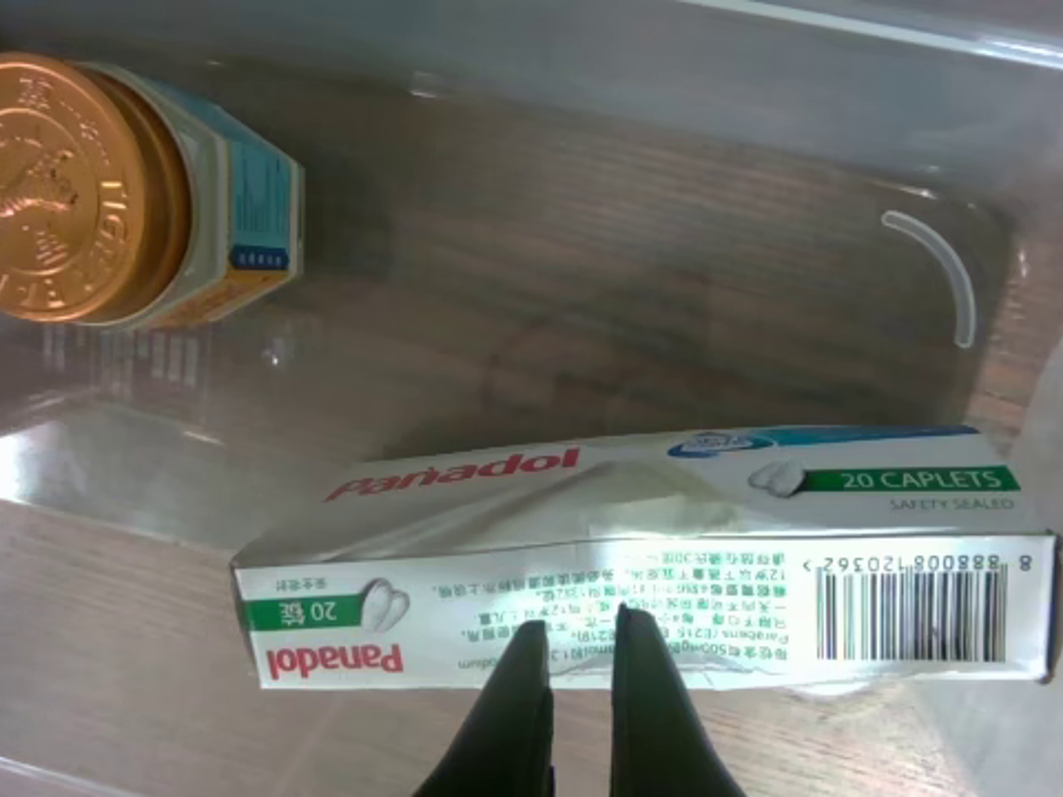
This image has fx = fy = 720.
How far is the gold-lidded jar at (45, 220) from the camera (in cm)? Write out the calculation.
Actual size ≈ 3.8 cm
Opposite edges: (21, 317), (82, 72)
Size in pixels = √((82 - 21)² + (317 - 72)²) = 252 px
Depth = focal length × actual size / size in pixels = 720 × 3.8 / 252 = 10.9 cm
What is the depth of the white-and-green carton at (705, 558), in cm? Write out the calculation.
Actual size ≈ 12.2 cm
Opposite edges: (233, 573), (1057, 548)
Size in pixels = √((1057 - 233)² + (573 - 548)²) = 824 px
Depth = focal length × actual size / size in pixels = 720 × 12.2 / 824 = 10.7 cm
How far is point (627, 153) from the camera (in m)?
0.148
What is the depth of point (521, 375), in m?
0.158
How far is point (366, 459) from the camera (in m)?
0.167
